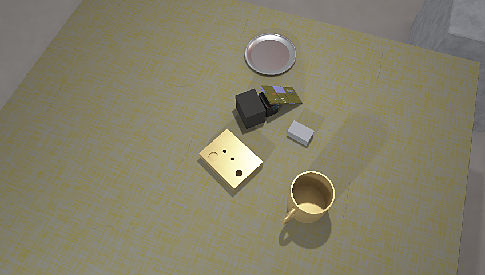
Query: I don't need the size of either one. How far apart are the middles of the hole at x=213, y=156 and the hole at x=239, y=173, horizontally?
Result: 7.1 centimetres
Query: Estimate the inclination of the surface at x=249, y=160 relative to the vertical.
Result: 90 deg
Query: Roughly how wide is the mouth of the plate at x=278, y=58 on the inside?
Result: 13.4 centimetres
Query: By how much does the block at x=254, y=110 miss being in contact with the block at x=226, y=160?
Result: 3.9 centimetres
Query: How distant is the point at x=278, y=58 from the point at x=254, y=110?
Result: 20.6 centimetres
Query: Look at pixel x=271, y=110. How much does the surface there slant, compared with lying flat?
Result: 90 deg
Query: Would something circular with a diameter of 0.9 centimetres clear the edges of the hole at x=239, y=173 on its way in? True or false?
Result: True
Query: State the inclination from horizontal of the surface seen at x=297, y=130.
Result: 0 deg
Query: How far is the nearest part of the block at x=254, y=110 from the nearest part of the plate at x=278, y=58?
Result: 7.8 centimetres
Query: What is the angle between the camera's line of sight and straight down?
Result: 25 deg
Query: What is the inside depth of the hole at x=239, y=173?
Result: 2.3 centimetres
